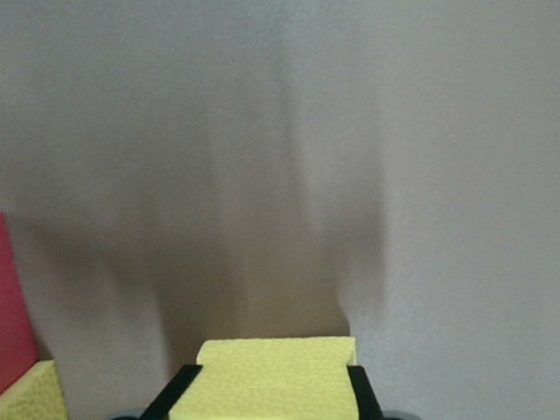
### How far is point [139, 209] from me, looking through this camera?
(1) 16.6 cm
(2) 25.3 cm
1

### How far away from the viewer does point [405, 115] sit?
(1) 16.4 cm
(2) 27.3 cm
1

### From this vantage point, how far off is point [107, 119]?
(1) 34.4 cm
(2) 16.2 cm
(3) 23.6 cm
2

